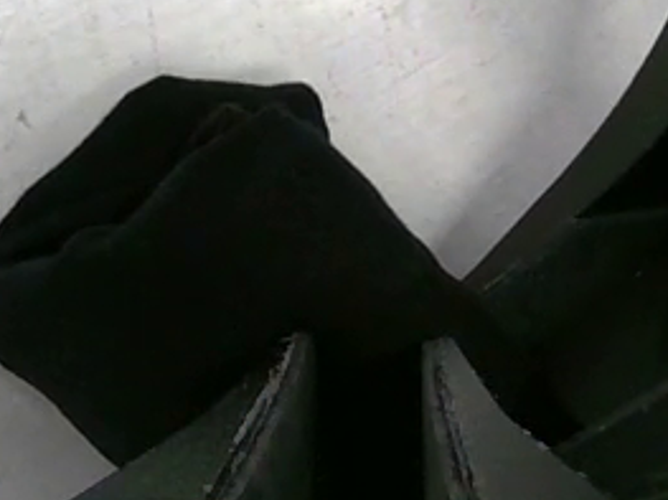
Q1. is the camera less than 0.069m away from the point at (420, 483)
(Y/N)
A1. N.

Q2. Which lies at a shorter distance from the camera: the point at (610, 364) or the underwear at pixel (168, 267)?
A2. underwear at pixel (168, 267)

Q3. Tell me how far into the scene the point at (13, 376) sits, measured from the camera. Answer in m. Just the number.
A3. 0.169

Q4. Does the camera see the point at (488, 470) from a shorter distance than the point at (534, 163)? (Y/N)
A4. Y.

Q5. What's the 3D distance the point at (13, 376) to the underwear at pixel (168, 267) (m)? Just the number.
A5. 0.040

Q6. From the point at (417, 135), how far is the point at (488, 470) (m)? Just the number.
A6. 0.123

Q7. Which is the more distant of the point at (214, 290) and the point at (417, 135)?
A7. point at (417, 135)

